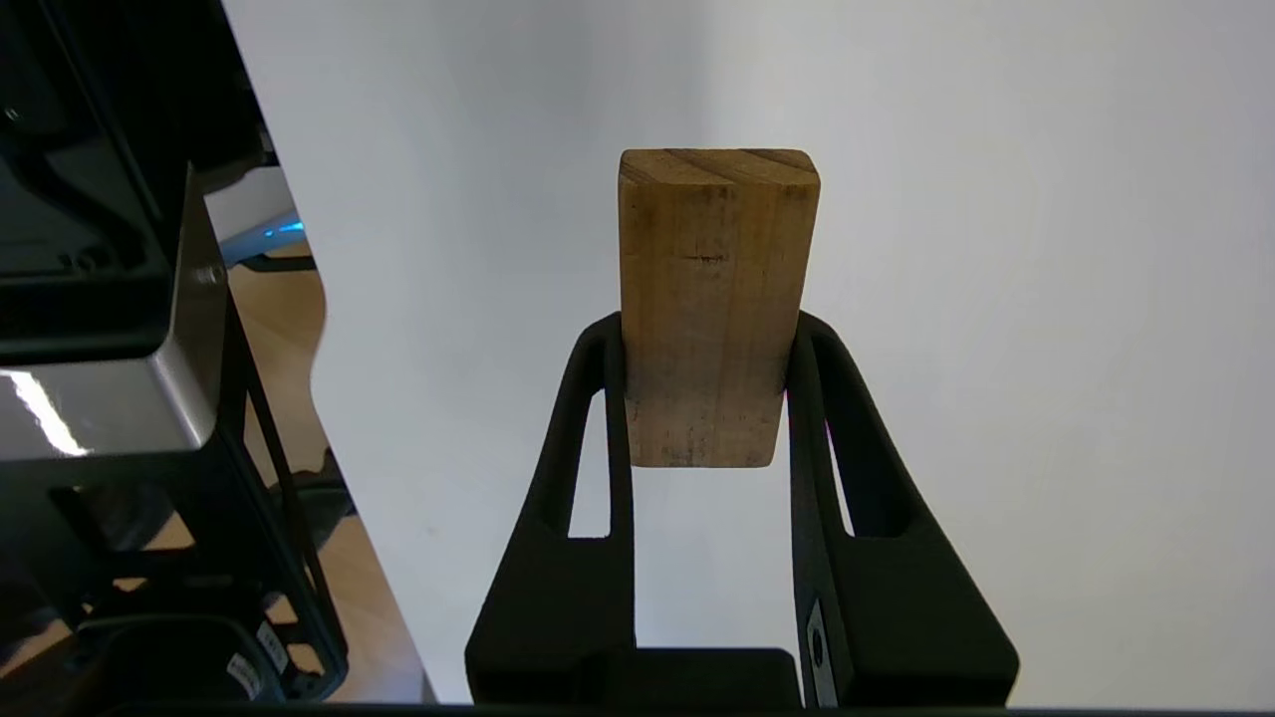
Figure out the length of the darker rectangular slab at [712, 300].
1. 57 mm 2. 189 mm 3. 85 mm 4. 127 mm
1
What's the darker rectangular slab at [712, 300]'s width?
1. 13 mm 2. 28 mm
2
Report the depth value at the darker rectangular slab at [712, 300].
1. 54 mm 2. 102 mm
2
